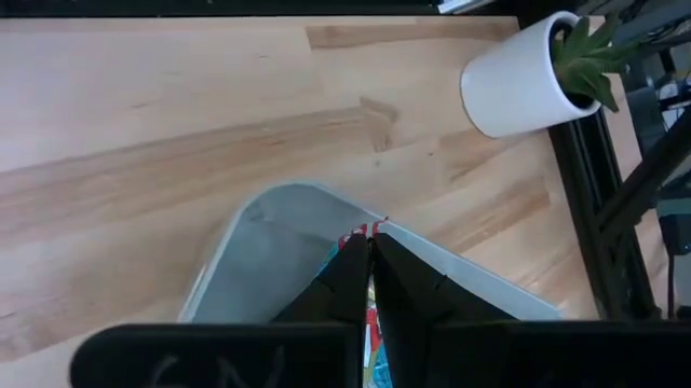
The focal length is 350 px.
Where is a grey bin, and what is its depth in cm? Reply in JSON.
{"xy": [286, 227], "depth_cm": 19.6}
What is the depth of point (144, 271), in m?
0.165
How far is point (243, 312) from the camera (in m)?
0.181
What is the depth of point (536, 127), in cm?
27.0
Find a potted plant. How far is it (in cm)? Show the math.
Pixel: (536, 85)
Endpoints: (537, 22), (561, 122)
Size in pixels = sqrt((561 - 537)^2 + (122 - 22)^2) = 103 px
True size ≈ 7.1 cm
Depth = focal length * true size / size in pixels = 350 * 7.1 / 103 = 24.1 cm
